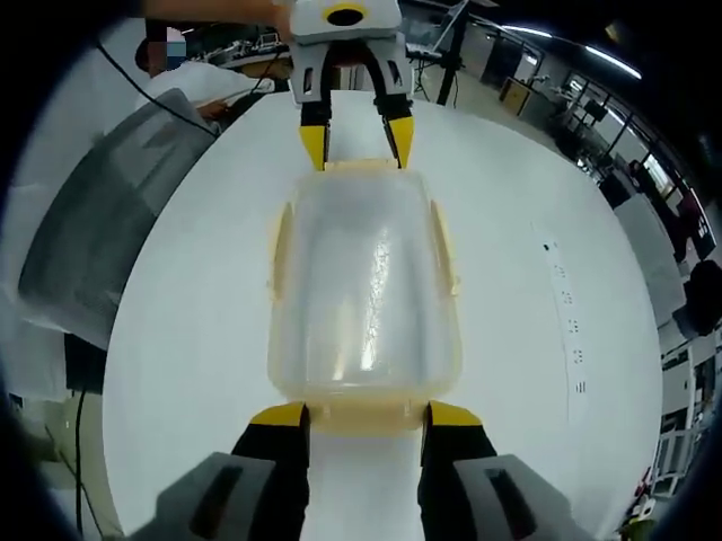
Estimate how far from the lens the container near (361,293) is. In this image, the depth of the container near (361,293) is roughly 200 millimetres.
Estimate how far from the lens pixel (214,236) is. In this image, the depth of pixel (214,236) is roughly 238 millimetres.
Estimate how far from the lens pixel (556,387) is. In this image, the depth of pixel (556,387) is roughly 190 millimetres.
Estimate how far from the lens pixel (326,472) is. In this image, the depth of pixel (326,472) is roughly 149 millimetres.
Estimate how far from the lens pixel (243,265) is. In this image, the depth of pixel (243,265) is roughly 225 millimetres.
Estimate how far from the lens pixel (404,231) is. In this image, the depth of pixel (404,231) is roughly 232 millimetres.
